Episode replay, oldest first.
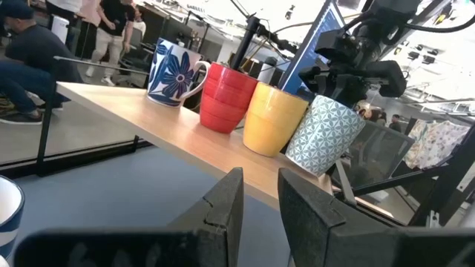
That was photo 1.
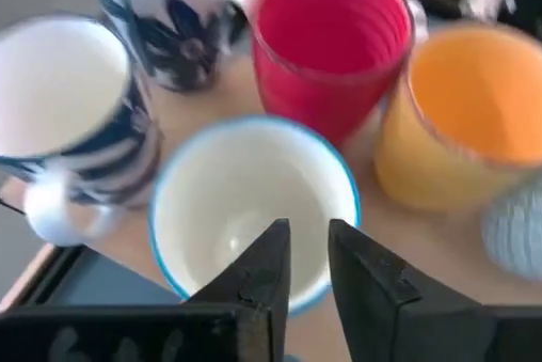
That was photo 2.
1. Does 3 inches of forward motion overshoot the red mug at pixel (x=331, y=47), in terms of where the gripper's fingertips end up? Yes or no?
no
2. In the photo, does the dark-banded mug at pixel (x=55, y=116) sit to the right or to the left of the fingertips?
left
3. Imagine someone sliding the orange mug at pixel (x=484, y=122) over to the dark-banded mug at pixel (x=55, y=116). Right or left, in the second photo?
left
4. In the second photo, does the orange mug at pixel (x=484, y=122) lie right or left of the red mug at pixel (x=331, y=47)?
right
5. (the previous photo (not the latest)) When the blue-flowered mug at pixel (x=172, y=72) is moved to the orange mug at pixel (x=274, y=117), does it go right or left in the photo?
right
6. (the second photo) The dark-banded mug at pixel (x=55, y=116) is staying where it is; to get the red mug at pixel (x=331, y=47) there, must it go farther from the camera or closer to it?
closer
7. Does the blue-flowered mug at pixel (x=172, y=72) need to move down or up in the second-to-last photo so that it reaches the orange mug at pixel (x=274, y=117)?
down
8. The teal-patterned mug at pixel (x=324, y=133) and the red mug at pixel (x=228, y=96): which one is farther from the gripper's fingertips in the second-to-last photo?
red mug
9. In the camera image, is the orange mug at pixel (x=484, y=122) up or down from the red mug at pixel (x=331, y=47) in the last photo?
down
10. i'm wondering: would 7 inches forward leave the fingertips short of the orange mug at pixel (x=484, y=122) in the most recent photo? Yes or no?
no
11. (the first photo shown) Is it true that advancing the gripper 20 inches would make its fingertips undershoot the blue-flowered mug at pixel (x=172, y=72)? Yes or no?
no
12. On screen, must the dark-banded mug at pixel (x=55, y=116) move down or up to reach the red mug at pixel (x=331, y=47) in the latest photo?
up
